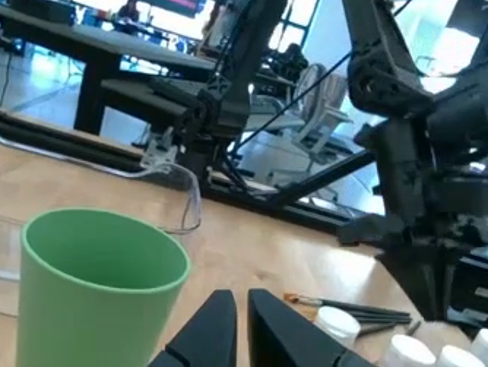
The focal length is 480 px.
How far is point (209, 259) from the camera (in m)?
0.554
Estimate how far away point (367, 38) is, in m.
0.504
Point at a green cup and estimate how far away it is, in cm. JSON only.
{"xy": [104, 263], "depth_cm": 27.5}
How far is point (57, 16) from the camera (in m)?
1.245
